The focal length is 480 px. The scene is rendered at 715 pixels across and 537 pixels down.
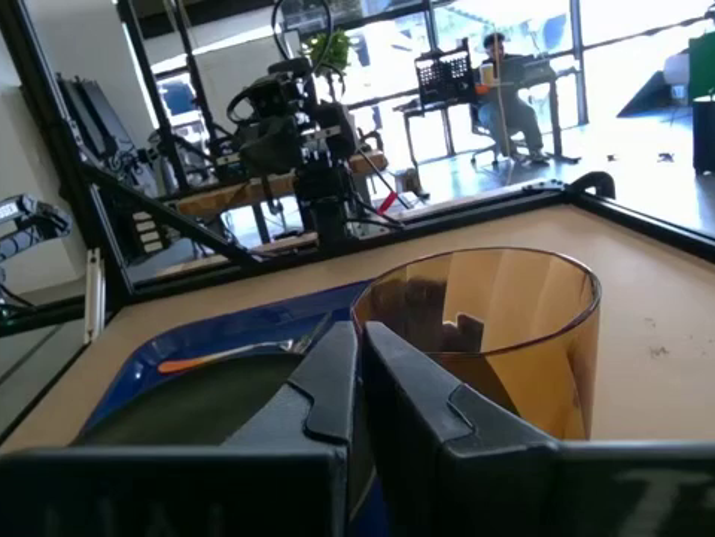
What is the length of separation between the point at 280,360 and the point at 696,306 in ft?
1.210

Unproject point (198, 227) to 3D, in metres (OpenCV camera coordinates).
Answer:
(-0.251, -0.064, 0.745)

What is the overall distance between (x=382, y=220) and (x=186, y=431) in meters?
0.525

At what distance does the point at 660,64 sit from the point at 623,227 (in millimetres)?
5532

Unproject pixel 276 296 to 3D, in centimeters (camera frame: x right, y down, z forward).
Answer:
(-11.6, 3.9, 68.0)

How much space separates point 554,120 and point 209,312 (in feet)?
16.490

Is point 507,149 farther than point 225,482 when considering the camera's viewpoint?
Yes

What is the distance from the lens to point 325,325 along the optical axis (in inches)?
21.84

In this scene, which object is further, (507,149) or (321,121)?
(507,149)

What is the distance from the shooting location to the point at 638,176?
387.5cm

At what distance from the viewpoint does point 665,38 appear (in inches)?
196.47

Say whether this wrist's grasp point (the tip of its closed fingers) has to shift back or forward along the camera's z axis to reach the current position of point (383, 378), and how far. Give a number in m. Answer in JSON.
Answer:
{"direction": "back", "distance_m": 0.028}

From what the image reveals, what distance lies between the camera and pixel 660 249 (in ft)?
1.852

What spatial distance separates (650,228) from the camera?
60.8 cm

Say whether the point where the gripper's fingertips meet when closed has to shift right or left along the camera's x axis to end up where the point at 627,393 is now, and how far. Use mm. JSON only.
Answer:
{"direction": "right", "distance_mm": 192}

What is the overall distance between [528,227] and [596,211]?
0.098 meters

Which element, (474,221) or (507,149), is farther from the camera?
(507,149)

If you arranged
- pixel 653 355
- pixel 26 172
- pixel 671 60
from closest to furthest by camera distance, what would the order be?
pixel 653 355
pixel 26 172
pixel 671 60

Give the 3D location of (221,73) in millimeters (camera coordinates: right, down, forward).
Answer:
(-1330, -1892, 4604)

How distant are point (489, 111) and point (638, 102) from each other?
1.597 meters

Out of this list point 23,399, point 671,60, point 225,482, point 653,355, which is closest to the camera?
point 225,482

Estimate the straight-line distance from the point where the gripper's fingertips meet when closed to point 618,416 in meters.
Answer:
0.304

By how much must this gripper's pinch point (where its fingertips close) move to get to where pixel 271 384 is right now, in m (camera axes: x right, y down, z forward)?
(-0.073, 0.077, 0.286)

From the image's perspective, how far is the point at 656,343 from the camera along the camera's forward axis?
1.343ft

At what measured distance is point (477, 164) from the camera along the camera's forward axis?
202.40 inches

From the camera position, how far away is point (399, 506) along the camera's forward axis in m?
0.076

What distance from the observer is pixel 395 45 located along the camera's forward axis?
4.721 meters
